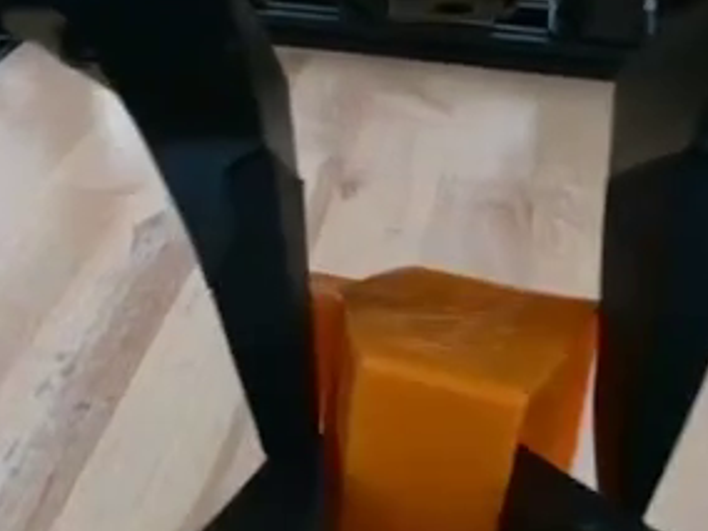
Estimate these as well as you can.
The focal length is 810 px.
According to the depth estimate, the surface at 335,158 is 41 centimetres from the camera.
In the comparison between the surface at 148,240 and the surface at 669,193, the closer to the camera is the surface at 669,193.
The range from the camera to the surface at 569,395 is 11 centimetres.
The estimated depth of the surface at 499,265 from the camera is 35 centimetres.
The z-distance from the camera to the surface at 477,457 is 9 centimetres.
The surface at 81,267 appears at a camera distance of 34 centimetres.
